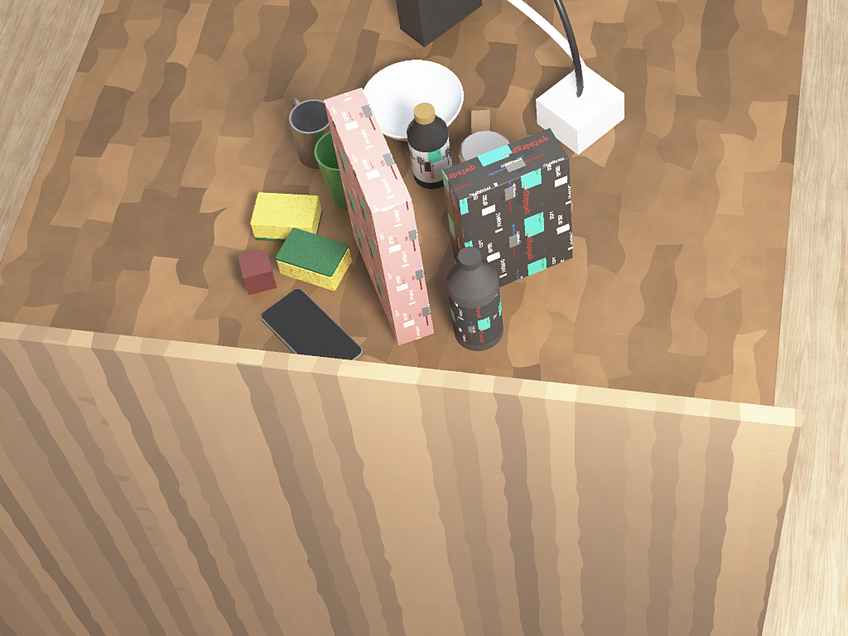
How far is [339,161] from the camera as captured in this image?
2.218 metres

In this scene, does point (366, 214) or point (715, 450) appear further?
point (366, 214)

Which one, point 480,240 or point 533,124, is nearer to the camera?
point 480,240

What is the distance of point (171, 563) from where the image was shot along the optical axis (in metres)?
2.200

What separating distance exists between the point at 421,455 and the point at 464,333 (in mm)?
449

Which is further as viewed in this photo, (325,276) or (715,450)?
(325,276)

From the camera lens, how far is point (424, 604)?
7.073 ft

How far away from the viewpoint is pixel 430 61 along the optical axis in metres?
2.509

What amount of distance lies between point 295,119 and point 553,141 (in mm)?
462

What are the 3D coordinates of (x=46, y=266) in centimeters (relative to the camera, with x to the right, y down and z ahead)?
(-55.6, -7.6, 241.2)

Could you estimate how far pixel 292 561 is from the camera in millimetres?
2116

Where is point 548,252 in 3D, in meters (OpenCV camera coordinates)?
(0.175, -0.091, 2.295)

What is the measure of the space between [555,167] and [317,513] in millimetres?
553

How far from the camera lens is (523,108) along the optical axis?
2.493 m

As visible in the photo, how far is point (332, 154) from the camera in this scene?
2.391 meters

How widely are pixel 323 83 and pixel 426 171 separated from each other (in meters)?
0.282

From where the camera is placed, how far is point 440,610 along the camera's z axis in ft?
7.094
